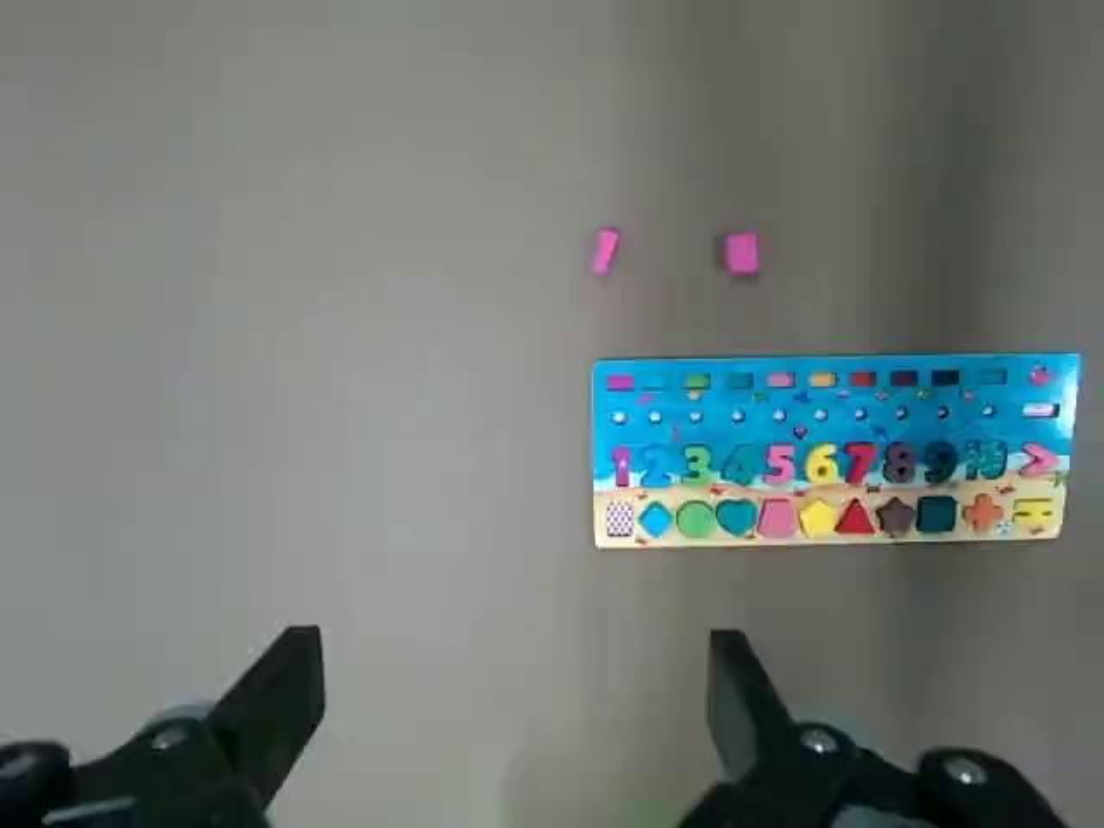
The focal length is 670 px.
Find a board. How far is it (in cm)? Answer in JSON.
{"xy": [925, 447], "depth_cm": 62.2}
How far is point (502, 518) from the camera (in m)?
0.64
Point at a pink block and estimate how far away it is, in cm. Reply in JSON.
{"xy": [742, 245], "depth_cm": 59.0}
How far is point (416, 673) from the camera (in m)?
0.67
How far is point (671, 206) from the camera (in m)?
0.59
